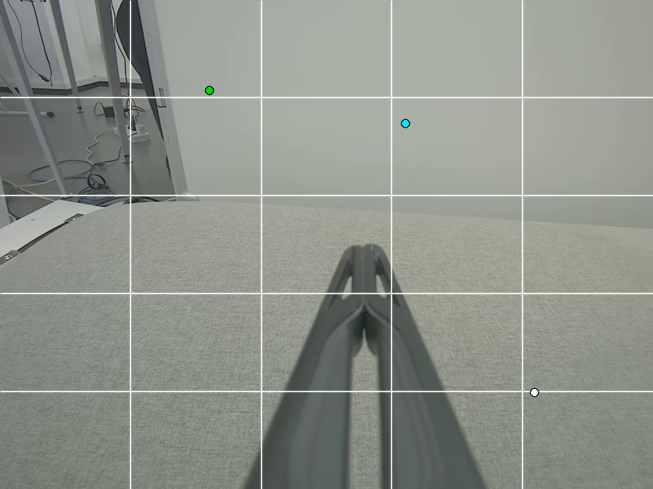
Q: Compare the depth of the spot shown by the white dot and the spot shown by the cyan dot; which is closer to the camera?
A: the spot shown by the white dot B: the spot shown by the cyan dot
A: A
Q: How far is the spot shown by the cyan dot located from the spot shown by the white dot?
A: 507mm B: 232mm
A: A
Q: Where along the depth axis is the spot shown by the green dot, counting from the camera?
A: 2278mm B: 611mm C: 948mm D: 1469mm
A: B
